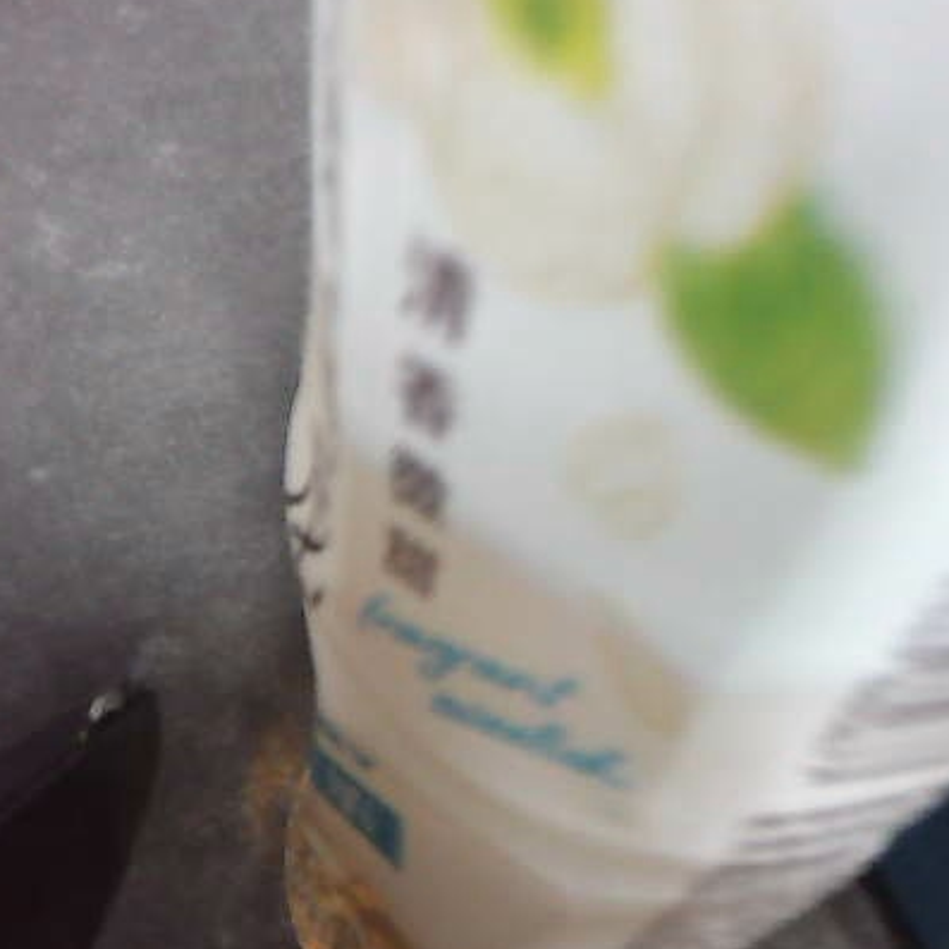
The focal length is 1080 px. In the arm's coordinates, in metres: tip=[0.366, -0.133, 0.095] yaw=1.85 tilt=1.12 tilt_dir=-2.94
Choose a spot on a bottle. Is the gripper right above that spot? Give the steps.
Bottle: pixel (739, 472)
Spot straight below the gripper: (515, 913)
Offset right in the picture ≈ -0.005 m (as if seen from straight overhead; perspective puts the point's pixel right of the landing spot)
Offset up in the picture ≈ -0.034 m (as if seen from straight overhead; perspective puts the point's pixel above the landing spot)
Picture right, in the arm's axes = (cos(yaw), sin(yaw)) = (cos(1.85), sin(1.85)) = (-0.276, 0.961)
Picture up, in the arm's axes = (-sin(yaw), cos(yaw)) = (-0.961, -0.276)
Move = offset right × picture right + offset up × picture up = -0.005 × (-0.276, 0.961) + (-0.034) × (-0.961, -0.276) = (0.034, 0.005) m
New position = tip + move = (0.366, -0.133) + (0.034, 0.005) = (0.400, -0.128) m
Distance to move = √(0.034² + 0.005²) = 0.034 m
Lined up (within 0.02 m)? 0.034 ≥ 0.02, so no
